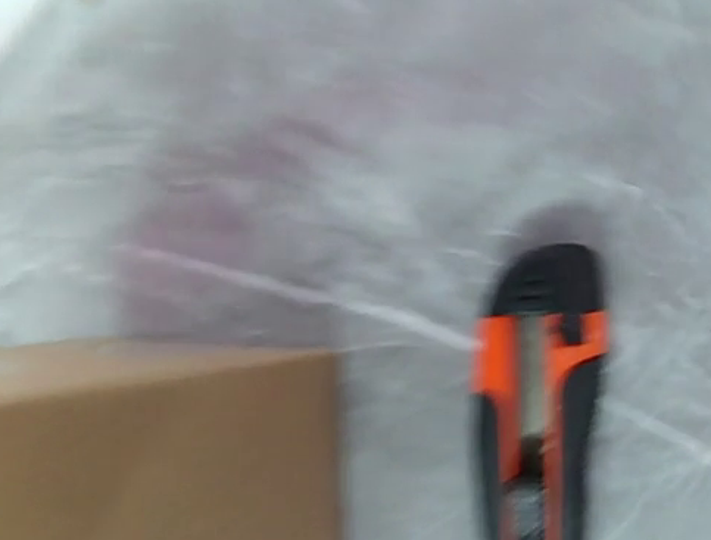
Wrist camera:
Work out how far pixel (264, 356) is from the camera's viewpoint. (Unit: mm)
Answer: It's 208 mm away.
What's the camera depth reading for pixel (40, 237)? (Unit: mm)
Answer: I'd say 326 mm.
Judging from the image, how far is pixel (702, 81) from pixel (470, 244)? (Unit: mm)
Answer: About 97 mm, straight-line.
Which one is more in the foreground, pixel (470, 244) or pixel (97, 214)?
Answer: Pixel (470, 244) is closer to the camera.
